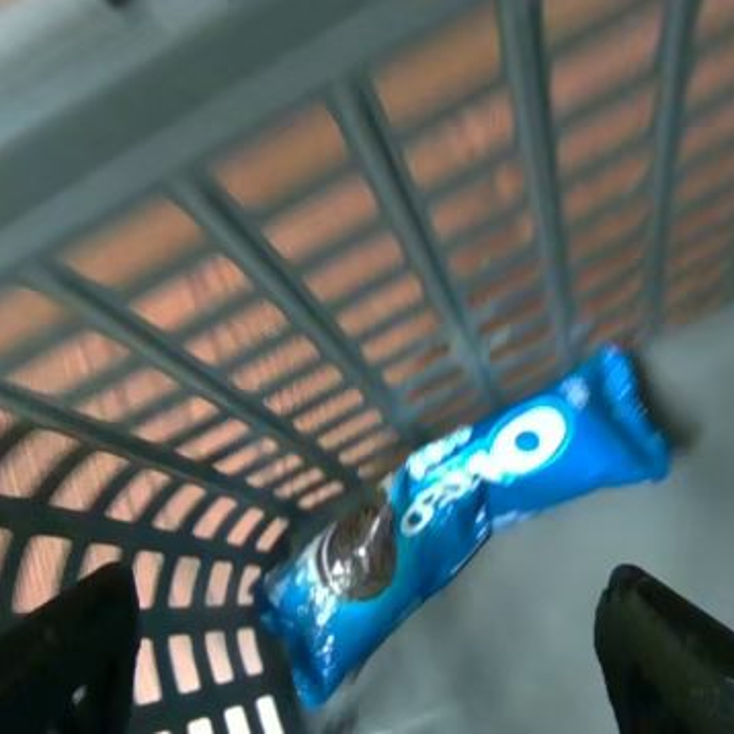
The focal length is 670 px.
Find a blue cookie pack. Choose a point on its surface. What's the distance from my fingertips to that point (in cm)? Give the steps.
Where the fingertips would meet: pixel (357, 600), depth ≈ 9.5 cm
Blue cookie pack: pixel (575, 443), depth ≈ 26.2 cm
Forward = object depth - fingertip depth = 26.2 - 9.5 = 16.7 cm
Right of the fingertips ≈ 8.4 cm
Down from the fingertips ≈ -0.3 cm
Distance = √(forward² + right² + down²) = √(16.7² + 8.4² + (-0.3)²) = 18.7 cm
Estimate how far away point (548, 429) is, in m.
0.265
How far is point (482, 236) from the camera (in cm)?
18.5
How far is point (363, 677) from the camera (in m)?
0.292
